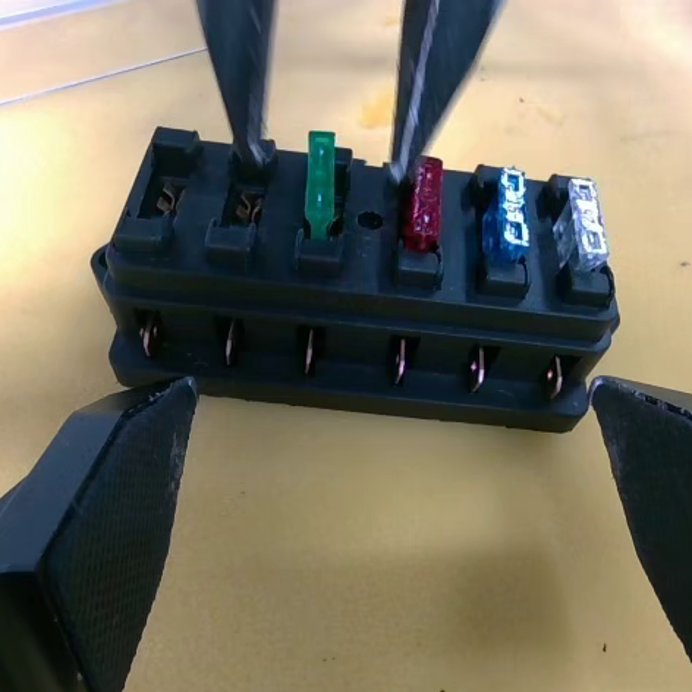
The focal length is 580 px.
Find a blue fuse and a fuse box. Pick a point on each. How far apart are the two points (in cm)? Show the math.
Blue fuse: at (506, 241), depth: about 10.4 cm
Fuse box: at (301, 279), depth: about 10.3 cm
Difference across the image: about 3.7 cm
Depth difference = 10.4 - 10.3 = 0.1 cm
Straight-line distance = sqrt(difference across the image^2 + depth difference^2) = sqrt(3.7^2 + 0.1^2) = 3.7 cm
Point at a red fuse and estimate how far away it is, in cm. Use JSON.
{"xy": [424, 208], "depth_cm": 10.7}
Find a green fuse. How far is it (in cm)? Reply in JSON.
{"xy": [320, 172], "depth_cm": 10.7}
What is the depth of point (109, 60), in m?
0.18
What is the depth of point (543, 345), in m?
0.11
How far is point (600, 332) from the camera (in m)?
0.11
